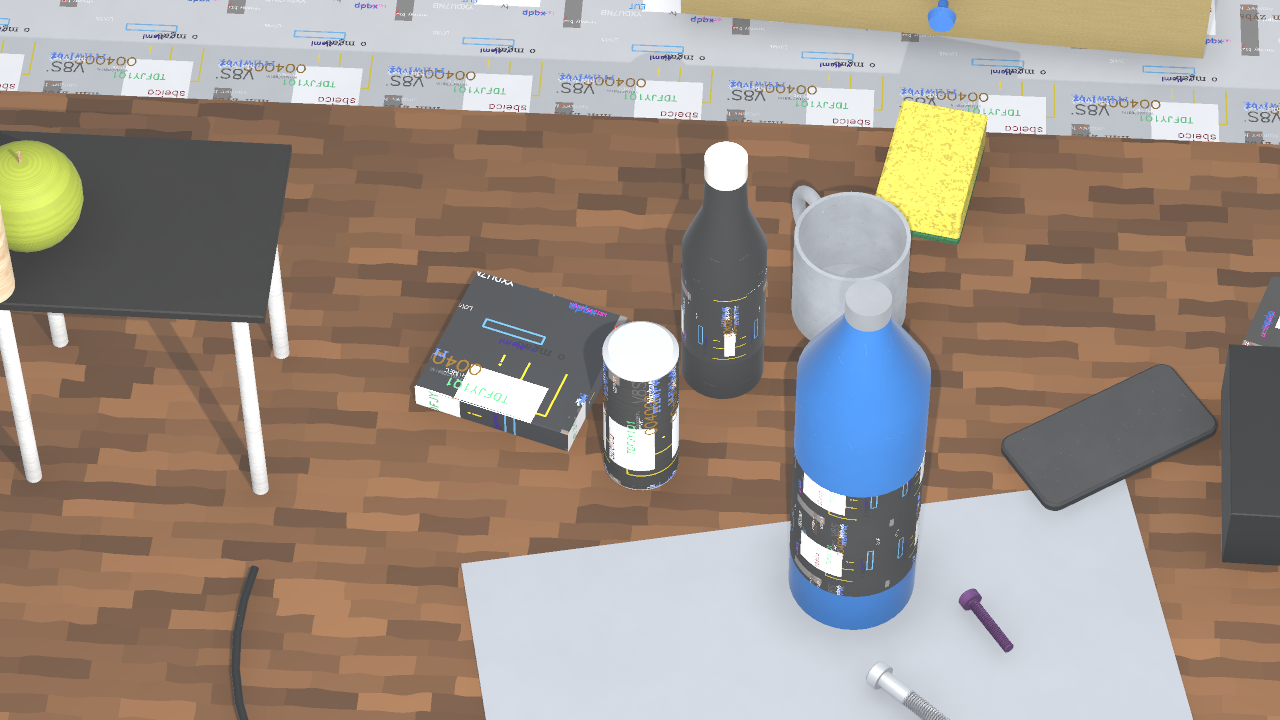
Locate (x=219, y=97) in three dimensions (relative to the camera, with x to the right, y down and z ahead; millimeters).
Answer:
(-406, -254, 4060)

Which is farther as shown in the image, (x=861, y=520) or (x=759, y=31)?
(x=759, y=31)

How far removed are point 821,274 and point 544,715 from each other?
0.385 metres

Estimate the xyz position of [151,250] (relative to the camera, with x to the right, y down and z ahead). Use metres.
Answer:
(-0.330, -0.074, 2.842)

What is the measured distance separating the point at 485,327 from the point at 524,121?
0.220 metres

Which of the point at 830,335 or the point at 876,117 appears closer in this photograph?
the point at 830,335

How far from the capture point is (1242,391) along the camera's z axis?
2.962 meters

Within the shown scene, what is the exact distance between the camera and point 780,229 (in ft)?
10.274

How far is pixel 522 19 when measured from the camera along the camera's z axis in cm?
412.1

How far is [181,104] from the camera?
321.1 cm

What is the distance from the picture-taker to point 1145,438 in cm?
299.7

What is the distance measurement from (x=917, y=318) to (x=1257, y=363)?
0.257m

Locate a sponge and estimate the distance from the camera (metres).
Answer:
[933, 168], 3.117 metres

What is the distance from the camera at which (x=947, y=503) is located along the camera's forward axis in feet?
9.752

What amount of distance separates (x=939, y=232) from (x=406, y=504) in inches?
17.93

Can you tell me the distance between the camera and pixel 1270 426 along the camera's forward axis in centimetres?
294.3

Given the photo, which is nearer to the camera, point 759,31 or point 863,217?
point 863,217

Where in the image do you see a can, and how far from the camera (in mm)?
(641,405), 2901 mm

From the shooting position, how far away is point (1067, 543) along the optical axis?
2951 mm
